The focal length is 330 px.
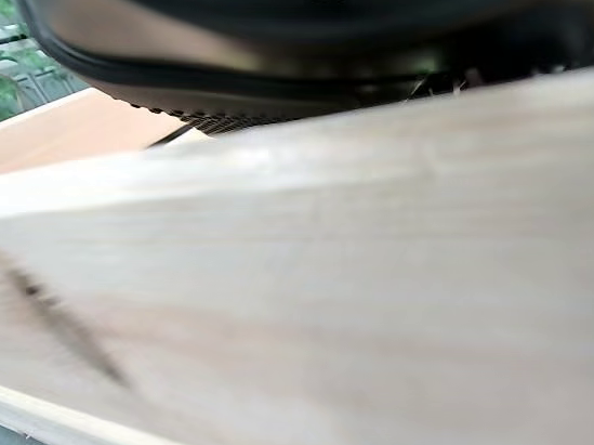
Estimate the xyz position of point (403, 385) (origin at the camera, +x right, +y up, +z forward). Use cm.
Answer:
(2.3, -3.5, 6.6)

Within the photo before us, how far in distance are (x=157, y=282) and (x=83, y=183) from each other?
0.082 ft

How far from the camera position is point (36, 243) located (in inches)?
3.26

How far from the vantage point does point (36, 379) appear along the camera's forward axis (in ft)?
0.398

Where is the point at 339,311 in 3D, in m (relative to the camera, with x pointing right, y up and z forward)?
(0.008, -0.017, 0.063)

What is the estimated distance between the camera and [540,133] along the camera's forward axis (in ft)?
0.125

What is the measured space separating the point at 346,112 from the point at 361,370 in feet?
0.173

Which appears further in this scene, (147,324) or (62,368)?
(62,368)

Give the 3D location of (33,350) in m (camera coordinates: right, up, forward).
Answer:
(-0.085, -0.042, 0.110)

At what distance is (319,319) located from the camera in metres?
0.065

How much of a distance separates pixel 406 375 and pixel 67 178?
0.082 metres

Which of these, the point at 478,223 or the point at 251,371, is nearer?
the point at 478,223

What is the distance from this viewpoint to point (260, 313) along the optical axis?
6.9 centimetres

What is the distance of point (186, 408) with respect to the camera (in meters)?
0.098

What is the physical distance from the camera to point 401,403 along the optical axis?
69 millimetres

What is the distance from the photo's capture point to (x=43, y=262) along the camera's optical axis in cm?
8.6

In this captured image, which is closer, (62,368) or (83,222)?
(83,222)

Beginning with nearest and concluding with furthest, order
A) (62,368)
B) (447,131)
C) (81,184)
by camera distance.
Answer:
(447,131), (81,184), (62,368)

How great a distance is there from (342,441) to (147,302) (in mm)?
62

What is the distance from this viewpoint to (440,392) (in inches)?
2.50

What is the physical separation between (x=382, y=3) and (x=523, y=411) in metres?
0.077

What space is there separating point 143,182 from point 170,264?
18 mm

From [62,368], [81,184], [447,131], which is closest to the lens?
[447,131]
